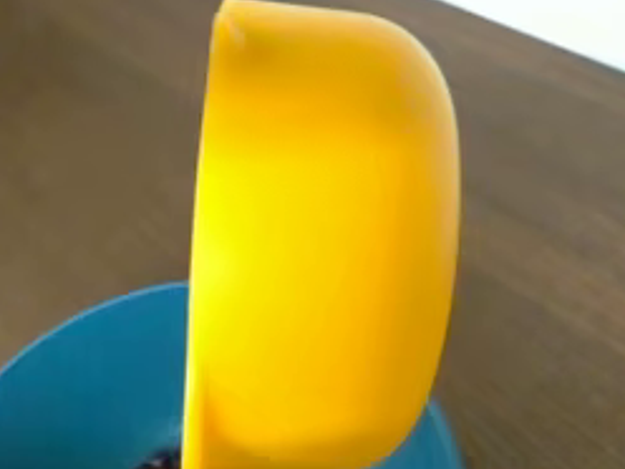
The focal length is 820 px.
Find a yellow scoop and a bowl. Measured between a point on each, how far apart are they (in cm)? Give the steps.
Yellow scoop: at (328, 167), depth ~ 9.6 cm
Bowl: at (71, 417), depth ~ 30.7 cm
Gap in the image plane ~ 8.0 cm
Depth gap = 30.7 - 9.6 = 21.1 cm
Straight-line distance = sqrt(gap in the image plane**2 + depth gap**2) = sqrt(8.0**2 + 21.1**2) = 22.6 cm
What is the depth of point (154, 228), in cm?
45.0
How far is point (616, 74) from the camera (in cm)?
43.1
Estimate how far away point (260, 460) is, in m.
0.102
